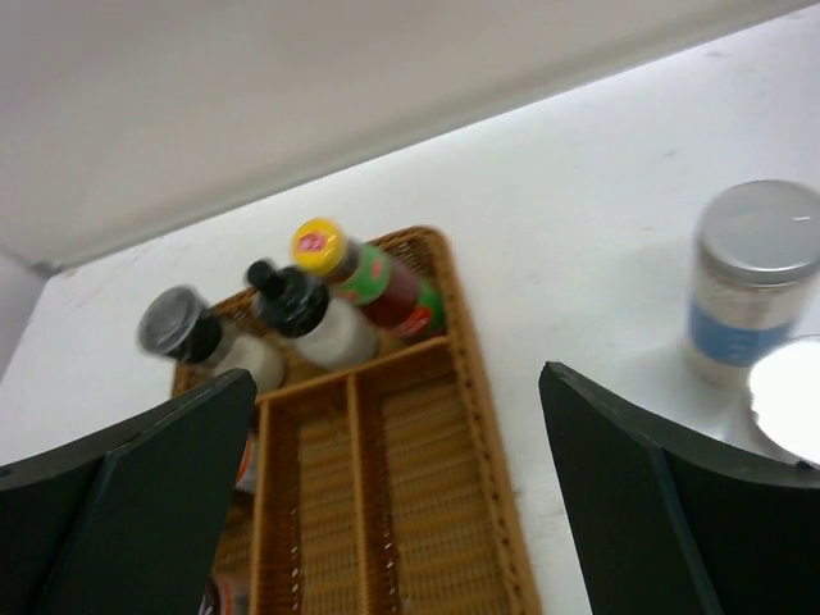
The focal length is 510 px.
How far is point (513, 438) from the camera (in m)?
0.39
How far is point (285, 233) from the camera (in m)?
0.64
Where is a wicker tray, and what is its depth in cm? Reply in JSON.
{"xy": [379, 511], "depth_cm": 37.2}
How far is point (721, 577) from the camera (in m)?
0.06
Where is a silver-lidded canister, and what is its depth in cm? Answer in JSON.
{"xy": [759, 231], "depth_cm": 24.8}
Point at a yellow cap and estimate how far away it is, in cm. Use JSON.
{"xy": [320, 242], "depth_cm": 29.7}
